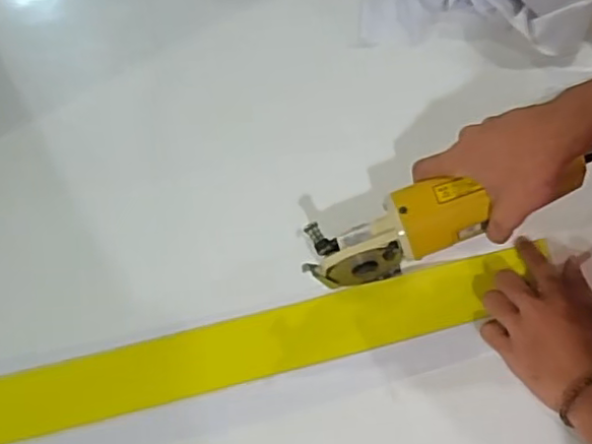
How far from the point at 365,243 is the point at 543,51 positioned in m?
0.318

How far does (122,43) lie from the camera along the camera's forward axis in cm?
76.3

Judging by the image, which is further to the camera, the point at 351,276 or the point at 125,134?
the point at 125,134

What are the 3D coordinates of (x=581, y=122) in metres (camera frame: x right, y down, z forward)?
(0.204, -0.071, 0.441)

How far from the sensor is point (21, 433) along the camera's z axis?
0.581m

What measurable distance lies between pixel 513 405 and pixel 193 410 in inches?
10.52

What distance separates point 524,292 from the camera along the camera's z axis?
520 millimetres

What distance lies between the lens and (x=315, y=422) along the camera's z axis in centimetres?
54.7

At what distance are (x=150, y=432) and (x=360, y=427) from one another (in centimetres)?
17.0

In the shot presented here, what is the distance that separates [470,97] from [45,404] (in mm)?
484

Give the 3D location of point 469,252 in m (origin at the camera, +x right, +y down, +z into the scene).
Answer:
(0.160, 0.028, 0.585)

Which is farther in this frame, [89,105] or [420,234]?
[89,105]

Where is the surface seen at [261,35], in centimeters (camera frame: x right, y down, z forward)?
(-3.5, -20.9, 75.3)

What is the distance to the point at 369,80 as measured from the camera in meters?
0.697

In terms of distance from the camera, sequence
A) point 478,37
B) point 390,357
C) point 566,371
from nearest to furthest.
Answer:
point 566,371, point 390,357, point 478,37

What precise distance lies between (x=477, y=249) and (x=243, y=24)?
37.9cm

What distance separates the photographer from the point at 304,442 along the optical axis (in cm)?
54.1

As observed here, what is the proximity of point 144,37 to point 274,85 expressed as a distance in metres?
0.161

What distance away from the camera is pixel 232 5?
0.780 metres

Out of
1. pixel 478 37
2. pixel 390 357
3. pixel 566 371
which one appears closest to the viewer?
pixel 566 371

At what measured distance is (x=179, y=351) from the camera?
58.8 centimetres

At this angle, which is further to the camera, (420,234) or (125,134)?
(125,134)

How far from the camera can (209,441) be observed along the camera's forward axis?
0.543 metres
